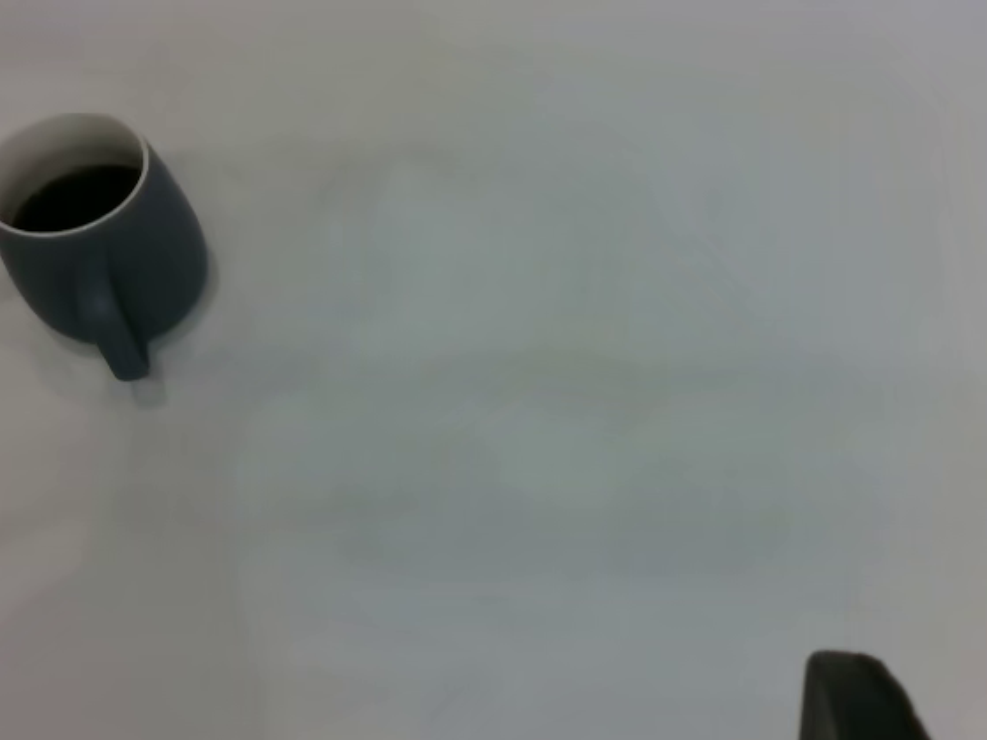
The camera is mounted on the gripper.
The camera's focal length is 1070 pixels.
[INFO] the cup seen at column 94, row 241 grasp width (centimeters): 9
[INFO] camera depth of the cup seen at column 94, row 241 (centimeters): 50
